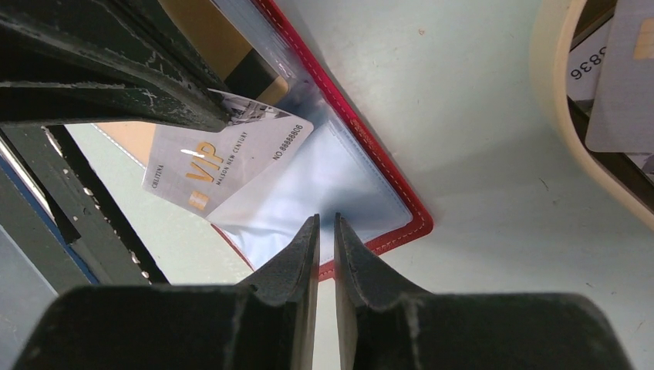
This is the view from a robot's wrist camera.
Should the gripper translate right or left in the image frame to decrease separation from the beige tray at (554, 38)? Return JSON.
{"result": "right"}

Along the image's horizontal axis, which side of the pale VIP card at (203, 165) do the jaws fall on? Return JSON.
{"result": "right"}

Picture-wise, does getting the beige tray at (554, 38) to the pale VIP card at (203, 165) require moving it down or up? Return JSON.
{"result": "down"}

